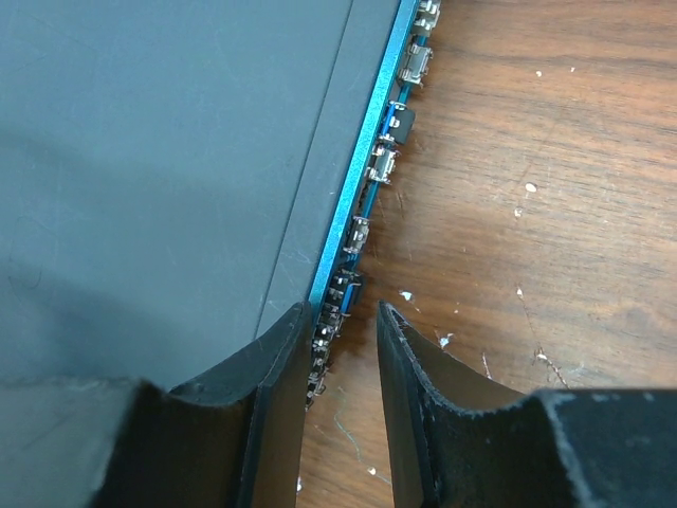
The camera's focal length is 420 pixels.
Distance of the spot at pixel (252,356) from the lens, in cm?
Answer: It's roughly 9.3 centimeters from the lens.
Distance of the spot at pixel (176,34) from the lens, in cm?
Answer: It's roughly 15.6 centimeters from the lens.
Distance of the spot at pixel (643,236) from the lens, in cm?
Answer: It's roughly 15.5 centimeters from the lens.
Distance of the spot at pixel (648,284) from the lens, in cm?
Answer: It's roughly 15.6 centimeters from the lens.
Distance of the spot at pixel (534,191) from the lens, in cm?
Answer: It's roughly 16.4 centimeters from the lens.
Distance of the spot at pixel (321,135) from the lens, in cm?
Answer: It's roughly 14.3 centimeters from the lens.
